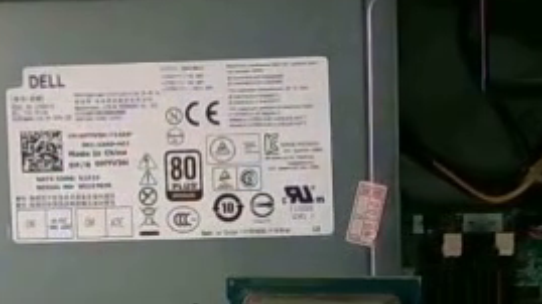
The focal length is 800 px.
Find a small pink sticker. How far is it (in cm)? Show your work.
Pixel: (371, 196)
Edges: (359, 245), (374, 184)
Size in the image = sqrt((374 - 359)**2 + (245 - 184)**2) = 63 px
True size ~ 1.5 cm
Depth = focal length * true size / size in the image = 800 * 1.5 / 63 = 19.0 cm
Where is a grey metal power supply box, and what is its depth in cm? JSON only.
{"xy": [123, 145], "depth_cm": 19.1}
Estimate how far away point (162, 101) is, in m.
0.190
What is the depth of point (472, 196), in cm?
33.0
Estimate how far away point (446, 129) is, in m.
0.341
